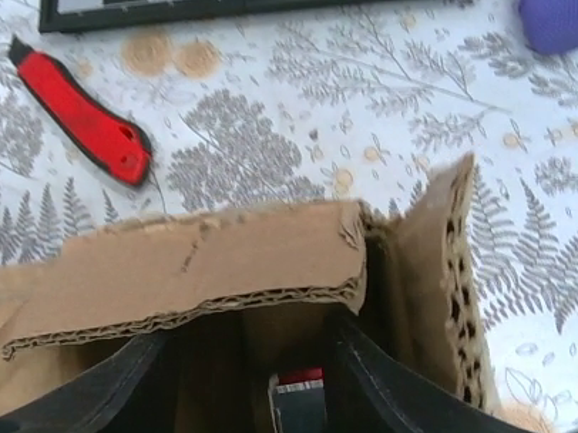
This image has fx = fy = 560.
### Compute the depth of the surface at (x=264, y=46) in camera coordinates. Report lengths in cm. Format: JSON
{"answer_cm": 40.8}

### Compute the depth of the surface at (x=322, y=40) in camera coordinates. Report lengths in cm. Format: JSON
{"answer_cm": 40.2}

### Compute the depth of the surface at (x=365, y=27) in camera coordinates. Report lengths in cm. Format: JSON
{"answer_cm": 39.9}

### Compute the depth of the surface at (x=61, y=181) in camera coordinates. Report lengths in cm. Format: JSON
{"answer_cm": 41.3}

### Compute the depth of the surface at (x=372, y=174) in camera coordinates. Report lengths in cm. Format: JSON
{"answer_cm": 37.9}

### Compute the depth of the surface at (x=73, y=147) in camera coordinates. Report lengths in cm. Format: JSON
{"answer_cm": 41.6}

